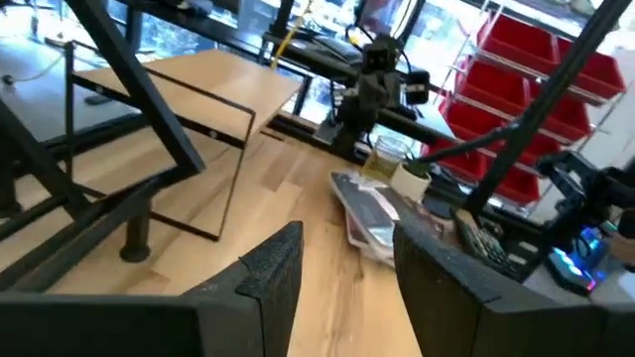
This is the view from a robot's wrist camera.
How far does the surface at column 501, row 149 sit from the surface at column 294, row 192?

It comes to 53.1 cm.

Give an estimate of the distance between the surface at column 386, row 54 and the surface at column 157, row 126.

Estimated: 45.2 cm.

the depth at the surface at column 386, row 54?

Depth: 59.2 cm.

